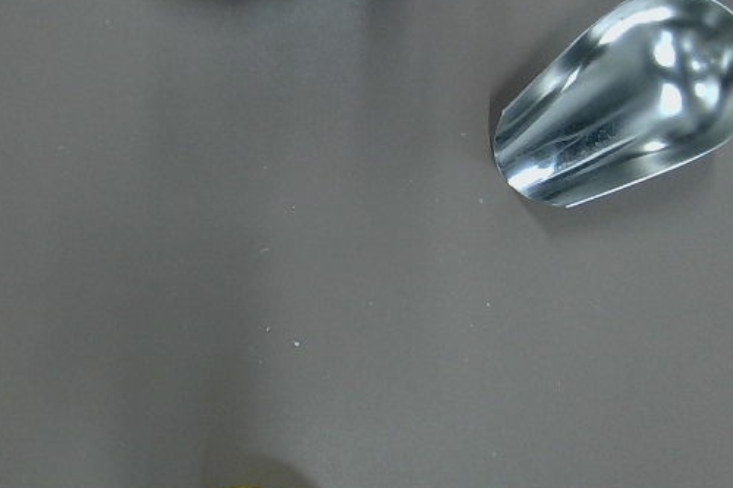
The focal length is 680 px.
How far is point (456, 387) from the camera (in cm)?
40.5
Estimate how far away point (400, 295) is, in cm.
41.2
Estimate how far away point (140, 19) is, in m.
0.439
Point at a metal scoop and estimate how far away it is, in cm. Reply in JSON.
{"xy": [616, 103], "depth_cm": 39.7}
